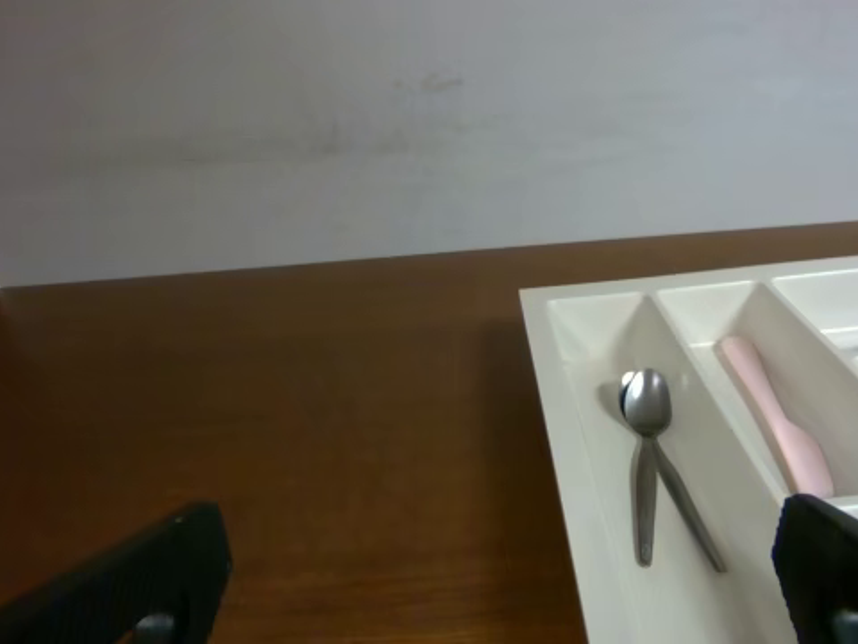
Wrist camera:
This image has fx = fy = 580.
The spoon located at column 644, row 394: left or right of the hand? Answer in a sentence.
Aligning the TCP with the spoon located at column 644, row 394 requires a shift to the right.
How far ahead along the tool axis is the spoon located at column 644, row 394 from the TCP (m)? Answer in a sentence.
For the fingertips to be even with the spoon located at column 644, row 394, the arm must advance 0.234 m.
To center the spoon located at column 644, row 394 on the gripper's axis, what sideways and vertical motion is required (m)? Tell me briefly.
You'd move 0.087 m to the right and 0.126 m down.
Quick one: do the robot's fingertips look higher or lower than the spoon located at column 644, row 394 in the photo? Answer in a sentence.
In the photo, the robot's fingertips appear lower than the spoon located at column 644, row 394.
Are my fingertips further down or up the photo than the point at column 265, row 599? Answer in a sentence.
The fingertips are further up in the photo.
